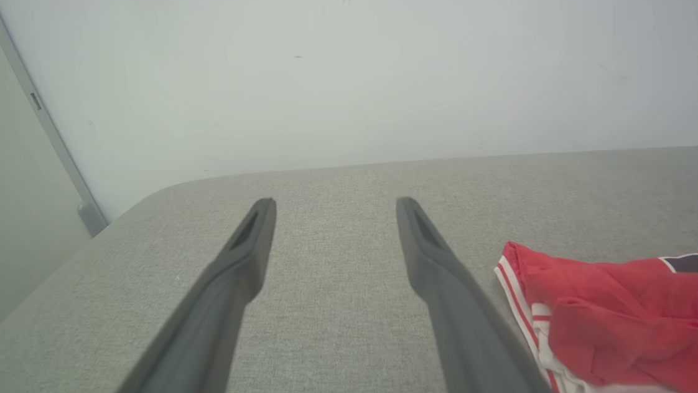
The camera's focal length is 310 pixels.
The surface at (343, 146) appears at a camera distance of 68.7 cm.
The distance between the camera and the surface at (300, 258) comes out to 30.9 cm.
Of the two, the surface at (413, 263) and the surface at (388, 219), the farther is the surface at (388, 219).
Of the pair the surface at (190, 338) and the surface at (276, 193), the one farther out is the surface at (276, 193).
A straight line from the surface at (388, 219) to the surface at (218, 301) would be 28.8 cm long.
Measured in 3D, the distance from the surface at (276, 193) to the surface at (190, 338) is 38.8 cm.
